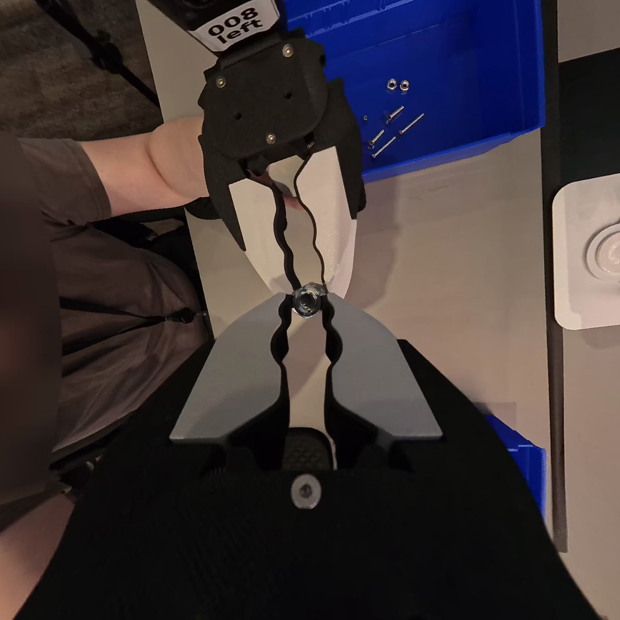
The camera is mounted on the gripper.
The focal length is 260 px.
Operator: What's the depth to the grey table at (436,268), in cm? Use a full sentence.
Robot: The grey table at (436,268) has a depth from the camera of 43.3cm.
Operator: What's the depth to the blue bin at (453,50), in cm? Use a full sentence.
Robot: The blue bin at (453,50) has a depth from the camera of 37.5cm.
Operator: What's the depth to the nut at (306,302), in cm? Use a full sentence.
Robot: The nut at (306,302) has a depth from the camera of 14.1cm.
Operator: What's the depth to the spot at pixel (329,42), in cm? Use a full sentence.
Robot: The spot at pixel (329,42) has a depth from the camera of 36.6cm.
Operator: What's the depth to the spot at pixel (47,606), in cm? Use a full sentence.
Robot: The spot at pixel (47,606) has a depth from the camera of 4.0cm.
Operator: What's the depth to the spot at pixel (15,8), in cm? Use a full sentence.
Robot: The spot at pixel (15,8) has a depth from the camera of 113.1cm.
